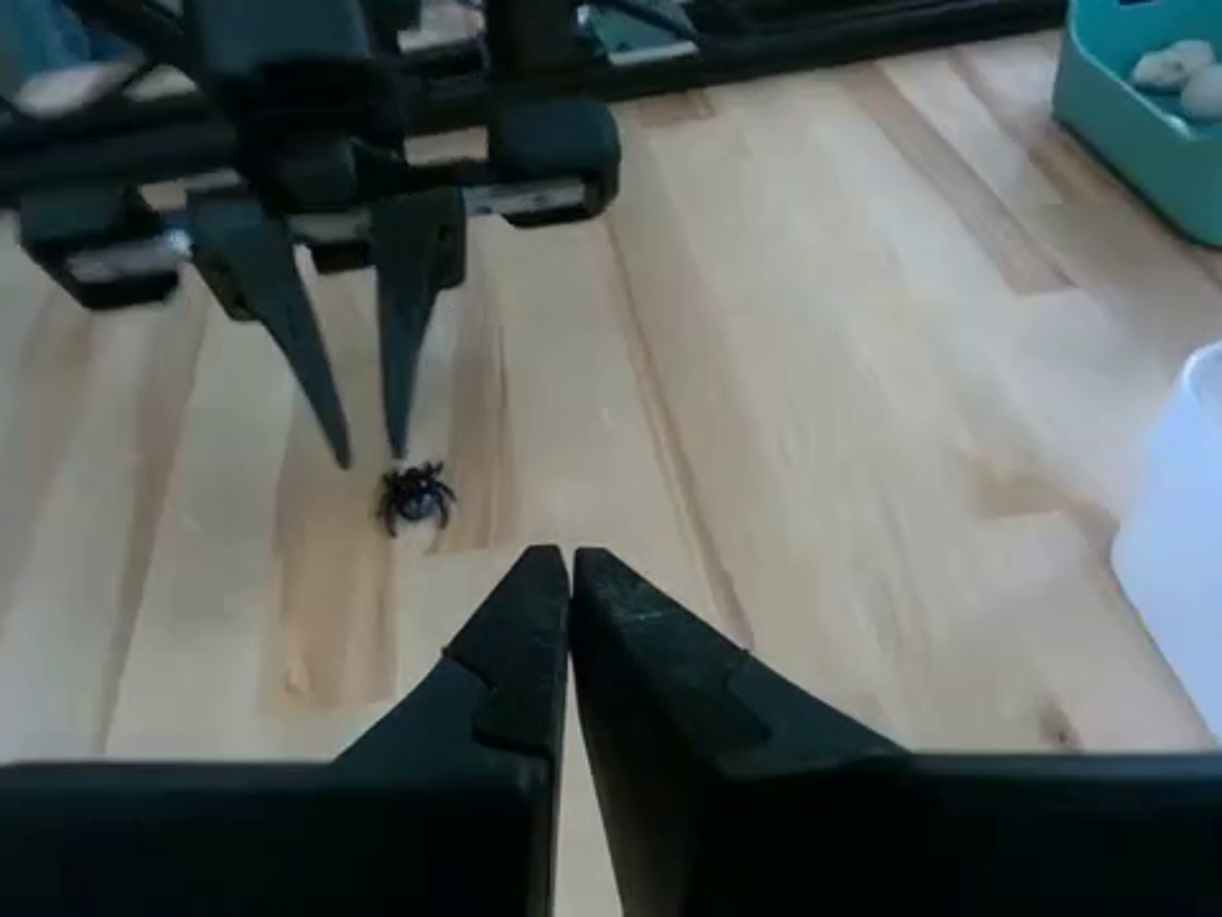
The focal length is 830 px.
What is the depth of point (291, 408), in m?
0.33
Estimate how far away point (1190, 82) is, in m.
0.36
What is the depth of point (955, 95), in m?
0.41
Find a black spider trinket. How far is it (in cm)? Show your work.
Pixel: (418, 495)
Edge pixels: (379, 504), (454, 492)
Size in the image = √((454 − 379)² + (504 − 492)²) = 76 px
Physical size ≈ 2.6 cm
Distance from the camera = focal length × physical size / size in the image = 830 × 2.6 / 76 = 28.4 cm
